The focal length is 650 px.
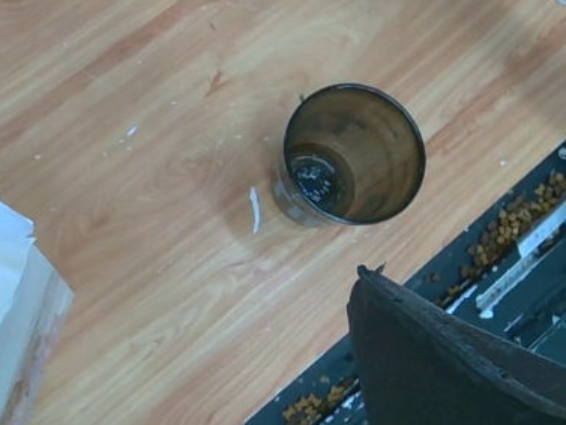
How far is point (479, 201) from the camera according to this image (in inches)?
20.83

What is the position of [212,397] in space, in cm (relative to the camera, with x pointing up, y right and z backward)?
(-12.7, -5.0, -44.7)

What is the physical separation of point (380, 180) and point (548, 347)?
188 mm

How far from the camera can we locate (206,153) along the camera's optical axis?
1.569 ft

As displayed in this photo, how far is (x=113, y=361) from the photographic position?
1.422 feet

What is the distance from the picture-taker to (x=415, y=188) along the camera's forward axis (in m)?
0.410

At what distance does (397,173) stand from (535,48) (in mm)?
218

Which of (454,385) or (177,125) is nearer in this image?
(454,385)

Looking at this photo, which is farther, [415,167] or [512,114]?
[512,114]

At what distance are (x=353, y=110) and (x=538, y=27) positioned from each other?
0.232m

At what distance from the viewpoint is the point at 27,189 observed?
43.8 centimetres

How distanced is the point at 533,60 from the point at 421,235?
0.181 m

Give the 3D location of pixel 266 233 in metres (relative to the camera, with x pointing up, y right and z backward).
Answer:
(-0.015, -0.014, -0.479)

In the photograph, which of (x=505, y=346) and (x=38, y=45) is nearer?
(x=505, y=346)

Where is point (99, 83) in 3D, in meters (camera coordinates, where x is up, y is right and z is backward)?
(0.096, -0.136, -0.466)

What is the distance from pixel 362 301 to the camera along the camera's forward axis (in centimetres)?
14.4

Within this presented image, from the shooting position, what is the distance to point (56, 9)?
468 millimetres

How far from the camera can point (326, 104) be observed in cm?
42.6

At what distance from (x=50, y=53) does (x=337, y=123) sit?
215 mm

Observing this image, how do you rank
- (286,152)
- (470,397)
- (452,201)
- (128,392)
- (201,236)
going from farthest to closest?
(452,201), (201,236), (128,392), (286,152), (470,397)

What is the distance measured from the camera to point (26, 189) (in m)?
0.438

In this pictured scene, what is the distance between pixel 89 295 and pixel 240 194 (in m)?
0.131

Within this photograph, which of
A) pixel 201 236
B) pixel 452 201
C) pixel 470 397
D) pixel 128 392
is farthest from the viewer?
pixel 452 201
